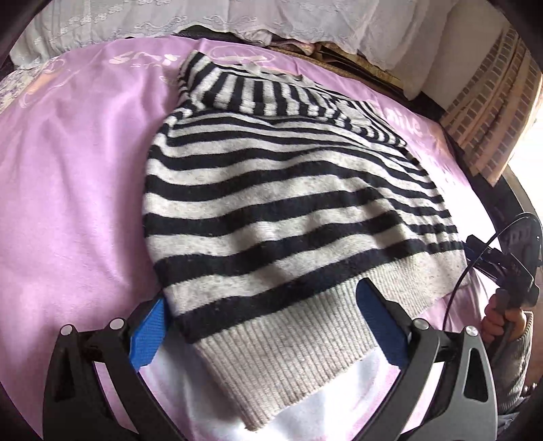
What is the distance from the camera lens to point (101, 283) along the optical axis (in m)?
0.080

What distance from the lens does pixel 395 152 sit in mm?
292

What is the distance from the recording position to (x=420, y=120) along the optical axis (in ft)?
1.628

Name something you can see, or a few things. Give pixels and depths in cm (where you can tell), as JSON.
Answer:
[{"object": "purple sheet", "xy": [75, 176]}, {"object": "striped sweater", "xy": [282, 190], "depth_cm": 14.3}]

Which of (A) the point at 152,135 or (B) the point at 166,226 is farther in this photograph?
(A) the point at 152,135

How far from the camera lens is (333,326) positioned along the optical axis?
0.102 meters

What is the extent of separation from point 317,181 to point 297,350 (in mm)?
117

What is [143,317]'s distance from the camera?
7.0 cm

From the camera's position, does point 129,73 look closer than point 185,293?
No

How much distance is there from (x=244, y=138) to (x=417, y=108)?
1.057 meters

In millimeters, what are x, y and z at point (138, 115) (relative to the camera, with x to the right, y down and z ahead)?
(-130, -106, 157)

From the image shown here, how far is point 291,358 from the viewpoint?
0.286 ft

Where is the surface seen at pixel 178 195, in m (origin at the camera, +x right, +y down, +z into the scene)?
(-0.057, -0.017, 0.121)

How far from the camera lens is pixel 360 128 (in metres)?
0.271

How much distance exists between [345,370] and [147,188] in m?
0.155

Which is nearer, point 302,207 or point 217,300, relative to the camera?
point 217,300

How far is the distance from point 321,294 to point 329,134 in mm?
188

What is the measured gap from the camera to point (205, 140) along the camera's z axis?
15.5cm
